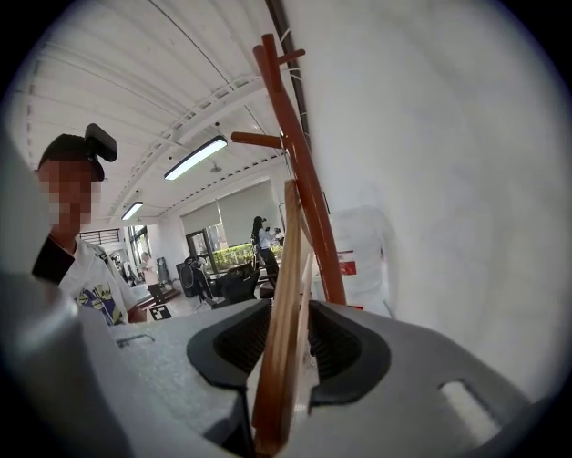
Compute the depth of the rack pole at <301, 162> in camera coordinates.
17.2cm
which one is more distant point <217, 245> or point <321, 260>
point <217, 245>
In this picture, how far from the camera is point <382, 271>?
46.6cm
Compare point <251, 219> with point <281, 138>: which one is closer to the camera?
point <281, 138>
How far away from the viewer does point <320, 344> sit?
8.1cm
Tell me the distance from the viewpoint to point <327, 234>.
17.6cm
